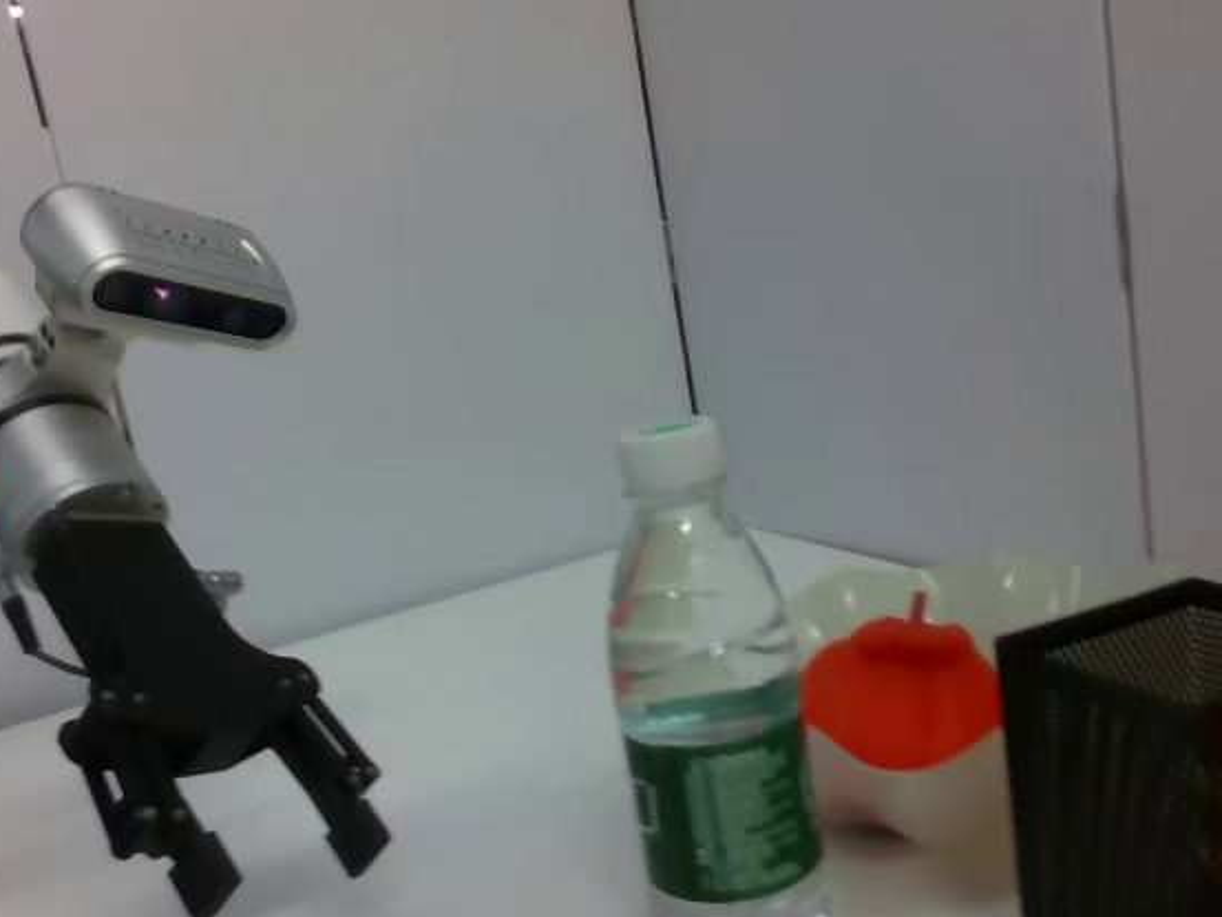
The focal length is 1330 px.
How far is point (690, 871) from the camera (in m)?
0.425
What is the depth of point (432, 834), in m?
0.581
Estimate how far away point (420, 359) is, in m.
0.929
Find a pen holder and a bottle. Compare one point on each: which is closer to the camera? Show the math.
Pen holder: pixel (1112, 690), depth ≈ 33.4 cm
Bottle: pixel (699, 630), depth ≈ 40.9 cm
Depths: 33.4 < 40.9
Closer to the camera: pen holder
